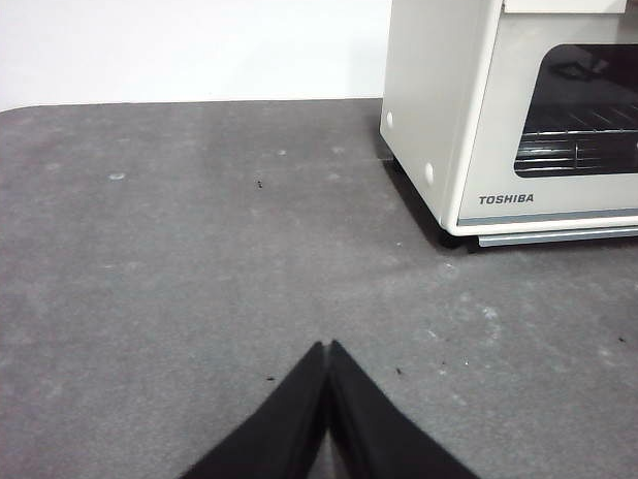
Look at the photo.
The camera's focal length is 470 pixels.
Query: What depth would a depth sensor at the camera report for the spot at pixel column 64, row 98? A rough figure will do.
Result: 26 inches
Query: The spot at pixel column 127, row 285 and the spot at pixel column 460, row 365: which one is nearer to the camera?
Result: The spot at pixel column 460, row 365
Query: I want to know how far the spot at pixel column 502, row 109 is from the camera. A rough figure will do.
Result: 12 inches
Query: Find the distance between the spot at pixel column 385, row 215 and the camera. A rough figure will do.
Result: 17 inches
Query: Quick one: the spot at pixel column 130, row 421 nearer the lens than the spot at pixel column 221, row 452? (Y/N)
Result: N
